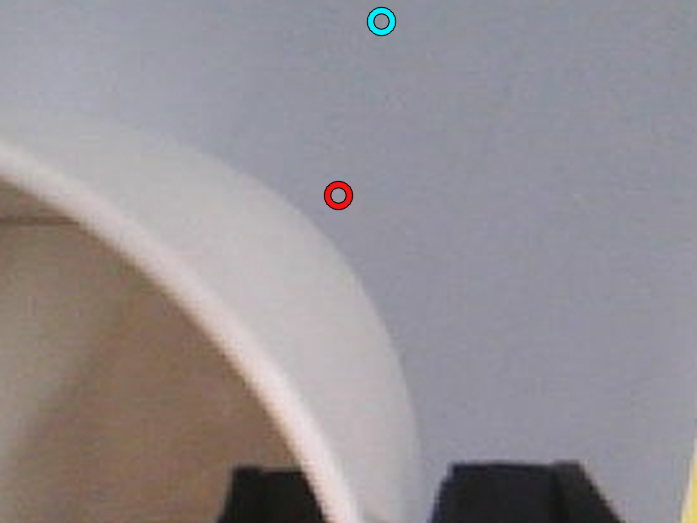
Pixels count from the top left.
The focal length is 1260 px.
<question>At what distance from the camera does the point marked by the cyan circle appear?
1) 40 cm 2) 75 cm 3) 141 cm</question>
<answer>3) 141 cm</answer>
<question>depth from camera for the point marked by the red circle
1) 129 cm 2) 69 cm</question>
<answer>1) 129 cm</answer>
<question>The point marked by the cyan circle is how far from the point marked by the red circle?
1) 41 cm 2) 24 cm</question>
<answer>2) 24 cm</answer>
